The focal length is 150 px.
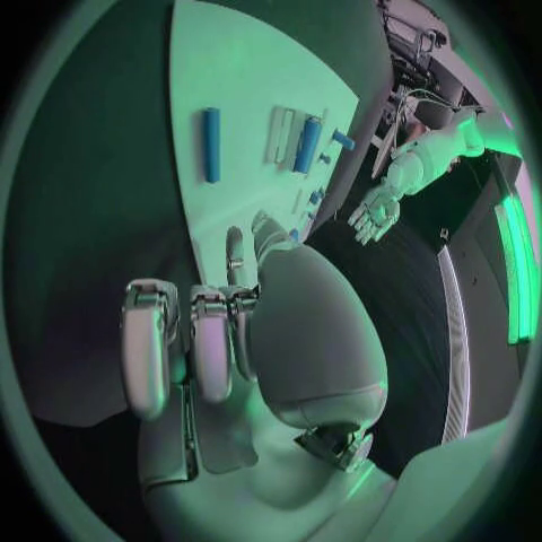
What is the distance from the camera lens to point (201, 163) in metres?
0.116

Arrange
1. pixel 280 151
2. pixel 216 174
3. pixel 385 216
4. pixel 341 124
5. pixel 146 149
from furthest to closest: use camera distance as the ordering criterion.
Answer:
1. pixel 385 216
2. pixel 341 124
3. pixel 280 151
4. pixel 216 174
5. pixel 146 149

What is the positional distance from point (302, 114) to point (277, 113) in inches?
1.32

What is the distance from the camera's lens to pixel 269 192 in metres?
0.219

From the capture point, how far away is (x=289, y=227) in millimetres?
358

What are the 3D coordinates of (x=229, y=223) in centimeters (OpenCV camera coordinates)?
(-5.0, -5.0, 19.2)

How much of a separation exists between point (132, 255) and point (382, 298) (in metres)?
1.504

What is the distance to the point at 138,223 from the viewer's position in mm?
98

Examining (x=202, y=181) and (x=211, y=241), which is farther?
(x=211, y=241)

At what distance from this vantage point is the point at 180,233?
14.1 cm

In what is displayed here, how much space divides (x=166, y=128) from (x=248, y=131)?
83mm

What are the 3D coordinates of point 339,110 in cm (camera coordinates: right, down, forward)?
(13.8, -24.9, 21.3)

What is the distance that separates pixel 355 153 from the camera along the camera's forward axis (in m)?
0.429

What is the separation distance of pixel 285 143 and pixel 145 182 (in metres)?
0.156

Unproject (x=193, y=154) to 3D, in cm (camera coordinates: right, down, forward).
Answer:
(-6.3, -7.9, 10.6)

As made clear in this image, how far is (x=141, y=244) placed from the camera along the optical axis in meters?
0.110

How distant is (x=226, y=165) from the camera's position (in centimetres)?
13.8

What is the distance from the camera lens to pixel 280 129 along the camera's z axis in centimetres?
14.7

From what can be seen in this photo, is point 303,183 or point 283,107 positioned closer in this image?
point 283,107

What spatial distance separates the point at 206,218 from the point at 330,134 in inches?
10.59

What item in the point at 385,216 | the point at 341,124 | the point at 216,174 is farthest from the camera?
the point at 385,216

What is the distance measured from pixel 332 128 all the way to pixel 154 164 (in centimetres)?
30.3

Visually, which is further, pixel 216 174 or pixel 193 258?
pixel 193 258
